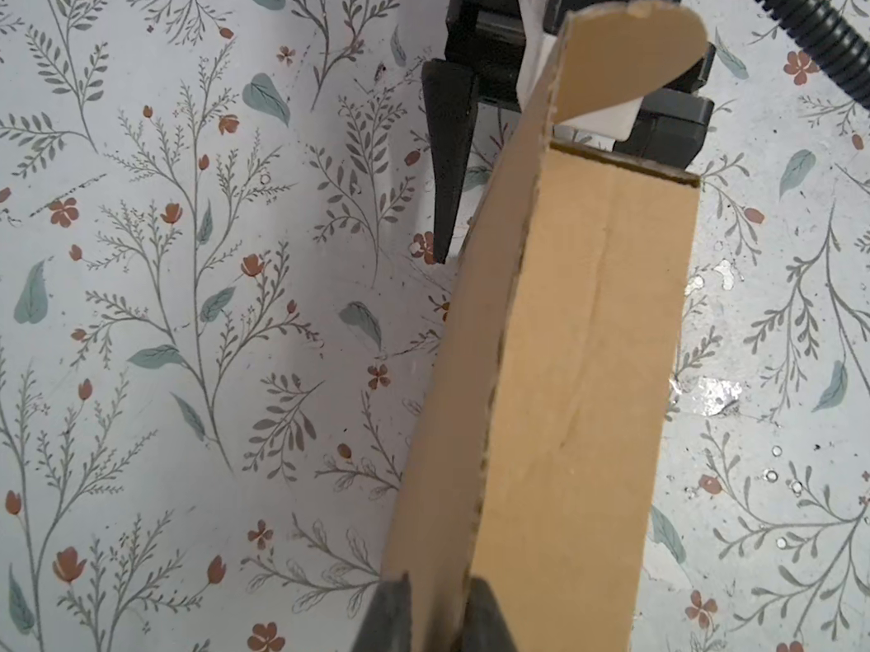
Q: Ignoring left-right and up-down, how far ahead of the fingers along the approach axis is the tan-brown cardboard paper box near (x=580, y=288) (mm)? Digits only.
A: 59
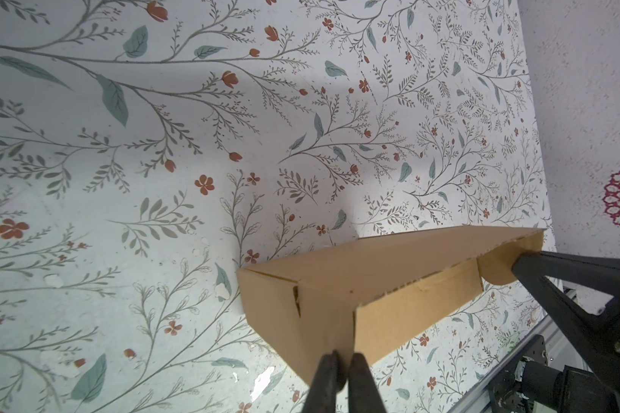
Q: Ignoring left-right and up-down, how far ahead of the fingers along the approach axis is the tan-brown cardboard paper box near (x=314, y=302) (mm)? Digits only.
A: 21
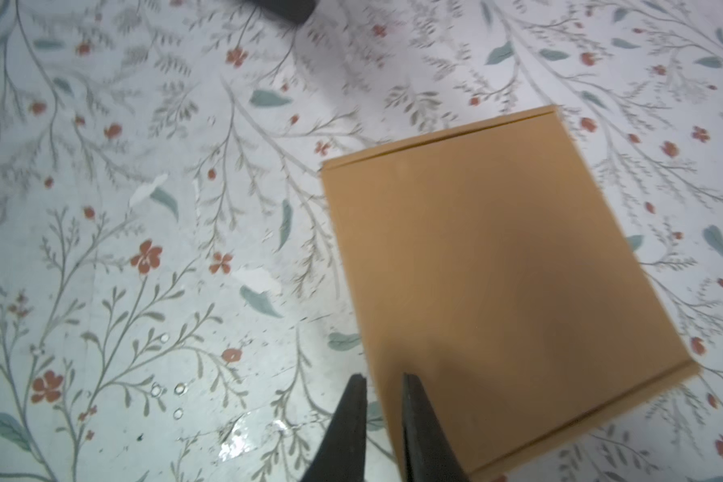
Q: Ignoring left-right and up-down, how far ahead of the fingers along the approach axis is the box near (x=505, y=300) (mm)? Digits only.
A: 48
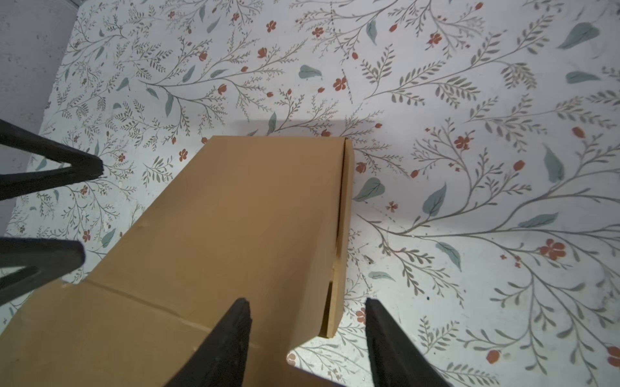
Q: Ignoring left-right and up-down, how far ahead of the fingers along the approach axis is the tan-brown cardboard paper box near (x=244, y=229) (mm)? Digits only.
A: 59
